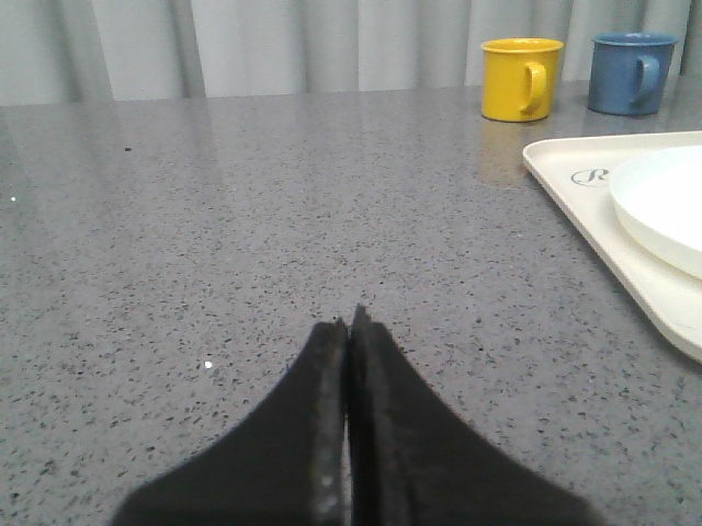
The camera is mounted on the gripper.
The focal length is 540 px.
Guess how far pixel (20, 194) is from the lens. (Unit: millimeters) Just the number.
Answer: 423
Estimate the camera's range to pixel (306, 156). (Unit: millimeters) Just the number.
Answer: 475
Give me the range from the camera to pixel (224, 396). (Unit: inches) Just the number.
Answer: 8
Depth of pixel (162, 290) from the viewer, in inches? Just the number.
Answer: 11
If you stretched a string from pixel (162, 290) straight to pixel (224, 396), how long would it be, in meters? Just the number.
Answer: 0.09
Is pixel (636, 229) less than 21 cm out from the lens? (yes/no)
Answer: No.
